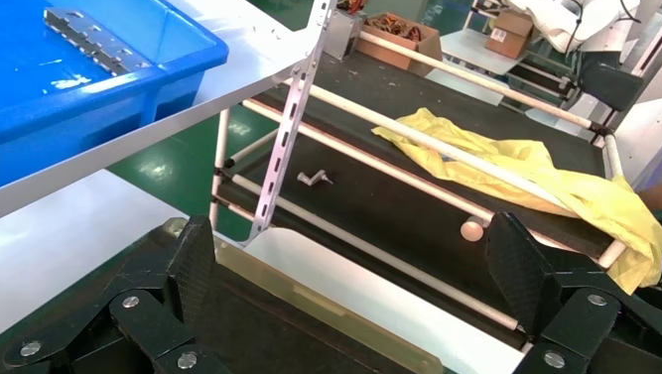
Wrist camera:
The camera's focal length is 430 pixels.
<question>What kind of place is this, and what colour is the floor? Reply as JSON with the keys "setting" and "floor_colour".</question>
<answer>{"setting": "workshop or factory area", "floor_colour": "green"}</answer>
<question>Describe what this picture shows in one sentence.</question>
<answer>A robot's black grippers reach toward a workshop rack with dark shelves, pale tubular rails and a crumpled yellow cloth, with a blue plastic bin on a shelf at the upper left.</answer>
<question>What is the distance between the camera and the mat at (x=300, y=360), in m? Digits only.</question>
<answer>0.517</answer>
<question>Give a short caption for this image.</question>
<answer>Gripper view of workshop shelving</answer>
